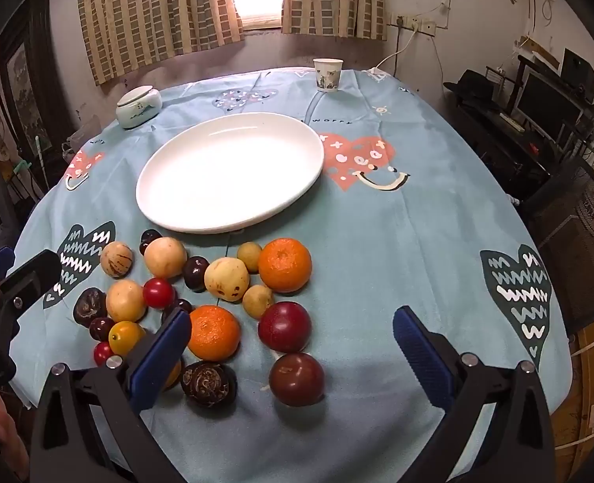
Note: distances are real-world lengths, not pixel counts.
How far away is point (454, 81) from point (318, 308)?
4.846 ft

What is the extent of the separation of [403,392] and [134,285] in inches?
10.19

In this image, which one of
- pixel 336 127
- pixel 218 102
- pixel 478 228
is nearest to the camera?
pixel 478 228

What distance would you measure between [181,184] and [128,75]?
1.29 meters

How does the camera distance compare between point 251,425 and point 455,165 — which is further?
point 455,165

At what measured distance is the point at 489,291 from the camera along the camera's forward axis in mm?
192

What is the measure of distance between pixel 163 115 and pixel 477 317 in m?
0.72

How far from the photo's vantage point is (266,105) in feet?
1.52

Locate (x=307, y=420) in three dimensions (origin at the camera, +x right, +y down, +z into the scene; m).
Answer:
(0.009, 0.134, 0.145)

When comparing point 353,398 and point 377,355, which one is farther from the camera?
point 377,355

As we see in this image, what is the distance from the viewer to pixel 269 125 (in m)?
0.36

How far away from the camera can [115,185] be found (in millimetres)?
327

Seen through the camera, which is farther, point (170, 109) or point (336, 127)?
point (170, 109)

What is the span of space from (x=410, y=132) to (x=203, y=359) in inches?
17.41

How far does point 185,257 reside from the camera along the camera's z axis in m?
0.22

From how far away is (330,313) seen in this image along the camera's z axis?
0.20 metres

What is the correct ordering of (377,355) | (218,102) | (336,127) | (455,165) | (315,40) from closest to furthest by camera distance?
(377,355)
(455,165)
(336,127)
(218,102)
(315,40)

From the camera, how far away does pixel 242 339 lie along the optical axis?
0.617 feet

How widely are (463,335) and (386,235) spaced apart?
0.439 feet

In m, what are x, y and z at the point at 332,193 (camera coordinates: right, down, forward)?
(0.044, -0.059, 0.291)

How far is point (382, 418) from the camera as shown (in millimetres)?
140

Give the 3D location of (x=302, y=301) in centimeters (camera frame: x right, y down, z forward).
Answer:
(0.5, 5.3, 21.0)

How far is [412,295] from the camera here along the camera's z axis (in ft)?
0.67
